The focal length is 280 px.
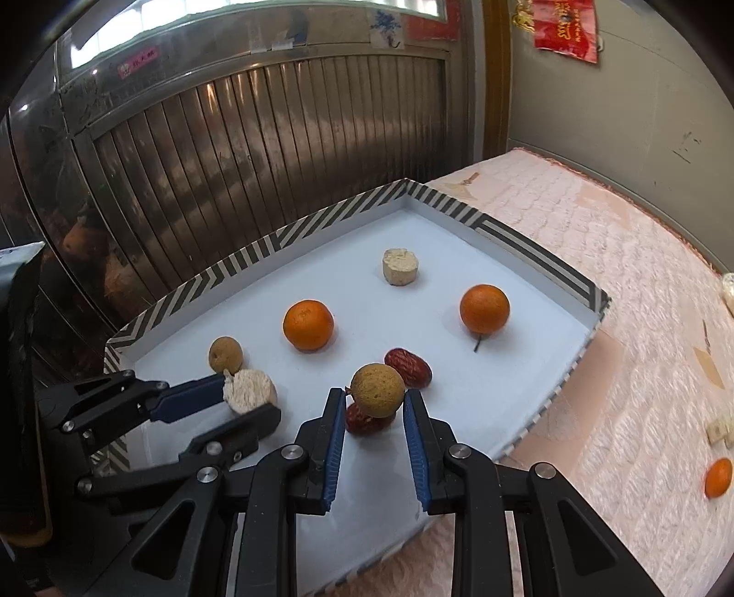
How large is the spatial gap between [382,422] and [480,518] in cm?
9.1

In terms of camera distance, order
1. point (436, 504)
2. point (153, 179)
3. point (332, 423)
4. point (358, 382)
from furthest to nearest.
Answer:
point (153, 179) → point (358, 382) → point (332, 423) → point (436, 504)

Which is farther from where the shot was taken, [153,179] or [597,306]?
[153,179]

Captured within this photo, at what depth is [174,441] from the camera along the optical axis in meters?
0.146

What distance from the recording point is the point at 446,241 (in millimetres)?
243

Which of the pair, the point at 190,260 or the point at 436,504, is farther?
the point at 190,260

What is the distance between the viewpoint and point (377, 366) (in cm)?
12.1

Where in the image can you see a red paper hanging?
(566, 27)

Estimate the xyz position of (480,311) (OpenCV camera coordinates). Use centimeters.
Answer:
(6.6, -0.9, 15.9)

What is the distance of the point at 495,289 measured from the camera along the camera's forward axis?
0.532 ft

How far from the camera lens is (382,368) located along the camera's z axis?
0.120m

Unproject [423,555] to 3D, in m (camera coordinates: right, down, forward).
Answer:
(0.027, 0.112, 0.102)

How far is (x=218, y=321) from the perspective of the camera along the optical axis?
0.208 m

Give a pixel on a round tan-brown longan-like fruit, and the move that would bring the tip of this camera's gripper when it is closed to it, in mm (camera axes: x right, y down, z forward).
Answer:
(378, 390), offset (3, -11, -17)

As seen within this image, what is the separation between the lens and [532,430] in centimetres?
13.5

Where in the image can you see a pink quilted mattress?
(642, 321)

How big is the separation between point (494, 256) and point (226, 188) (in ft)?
1.045

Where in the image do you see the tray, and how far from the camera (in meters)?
[542,256], 0.182 meters

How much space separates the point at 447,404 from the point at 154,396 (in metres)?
0.163

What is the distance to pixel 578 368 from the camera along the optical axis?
6.04 inches

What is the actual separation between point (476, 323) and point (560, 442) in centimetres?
9.1
